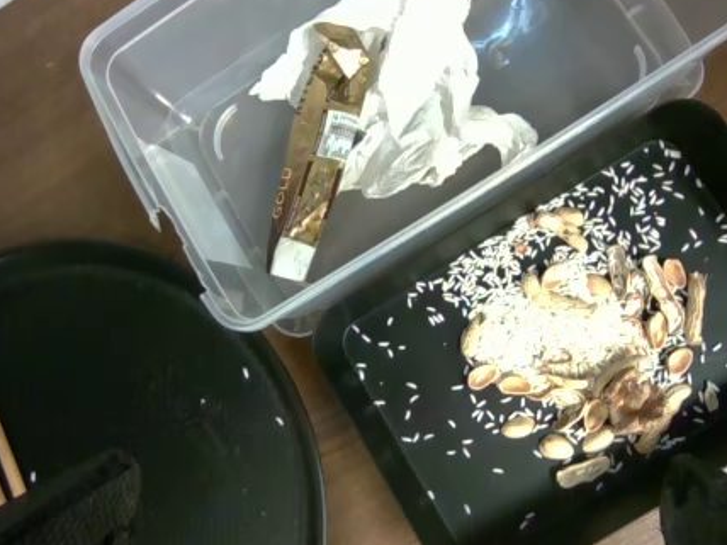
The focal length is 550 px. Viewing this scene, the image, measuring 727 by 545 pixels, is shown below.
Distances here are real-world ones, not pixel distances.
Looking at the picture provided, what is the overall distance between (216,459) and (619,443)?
0.26 meters

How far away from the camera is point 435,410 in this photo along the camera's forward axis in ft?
1.13

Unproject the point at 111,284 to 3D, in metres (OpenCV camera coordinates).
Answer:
(-0.174, 0.008, 0.393)

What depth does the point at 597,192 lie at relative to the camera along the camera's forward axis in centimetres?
34.3

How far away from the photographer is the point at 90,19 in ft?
1.41

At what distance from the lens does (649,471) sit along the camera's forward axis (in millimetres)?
317

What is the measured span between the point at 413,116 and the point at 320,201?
0.08 m

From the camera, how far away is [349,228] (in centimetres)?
36.5

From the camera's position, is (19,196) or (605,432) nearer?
(605,432)

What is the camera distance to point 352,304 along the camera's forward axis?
0.35 meters

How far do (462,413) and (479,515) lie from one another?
0.06 m

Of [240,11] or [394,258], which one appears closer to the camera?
[394,258]

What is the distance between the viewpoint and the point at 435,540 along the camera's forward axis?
1.056 feet

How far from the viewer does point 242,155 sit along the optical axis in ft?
1.27

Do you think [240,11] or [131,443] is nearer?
[240,11]

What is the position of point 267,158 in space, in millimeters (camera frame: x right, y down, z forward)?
(-65, -78, 383)

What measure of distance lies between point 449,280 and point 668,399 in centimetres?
14.8
